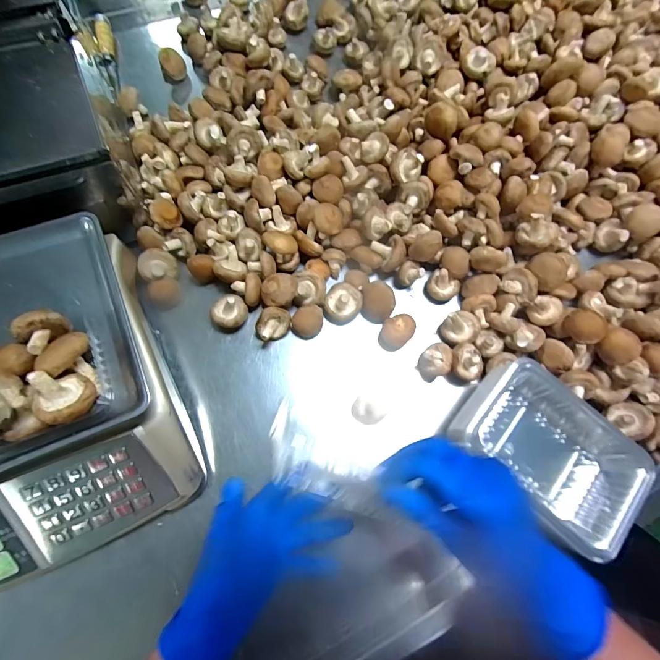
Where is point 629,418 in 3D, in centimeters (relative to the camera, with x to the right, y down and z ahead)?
(39.1, 11.5, 45.9)

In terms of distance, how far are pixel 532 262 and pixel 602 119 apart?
1.015ft

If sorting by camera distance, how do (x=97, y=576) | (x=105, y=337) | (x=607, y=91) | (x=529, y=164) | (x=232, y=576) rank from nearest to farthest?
(x=232, y=576) → (x=105, y=337) → (x=97, y=576) → (x=529, y=164) → (x=607, y=91)

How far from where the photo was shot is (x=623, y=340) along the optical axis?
449mm

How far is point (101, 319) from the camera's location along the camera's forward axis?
372 mm

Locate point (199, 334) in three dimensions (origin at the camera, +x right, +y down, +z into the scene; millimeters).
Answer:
(-181, 6, 490)

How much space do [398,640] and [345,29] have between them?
997 millimetres

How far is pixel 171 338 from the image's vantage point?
49.9cm

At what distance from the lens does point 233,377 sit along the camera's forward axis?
47.1 cm

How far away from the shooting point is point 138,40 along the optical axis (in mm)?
720

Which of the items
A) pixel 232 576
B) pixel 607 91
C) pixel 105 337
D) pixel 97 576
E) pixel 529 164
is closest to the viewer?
pixel 232 576

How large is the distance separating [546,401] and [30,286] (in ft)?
2.027

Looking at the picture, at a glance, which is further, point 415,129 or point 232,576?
point 415,129

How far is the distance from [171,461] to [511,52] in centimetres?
83.6

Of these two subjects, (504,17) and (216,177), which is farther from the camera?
(504,17)

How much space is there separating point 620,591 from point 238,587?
36.3 centimetres

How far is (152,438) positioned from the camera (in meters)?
0.375

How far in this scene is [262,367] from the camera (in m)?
0.477

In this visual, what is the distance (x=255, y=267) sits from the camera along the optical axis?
1.635 ft

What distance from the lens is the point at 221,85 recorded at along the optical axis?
0.631 meters

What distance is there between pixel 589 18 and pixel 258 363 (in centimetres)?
90.2

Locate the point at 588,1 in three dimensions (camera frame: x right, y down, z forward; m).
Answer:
(0.497, -0.632, 0.676)

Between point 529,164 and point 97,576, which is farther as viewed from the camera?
point 529,164
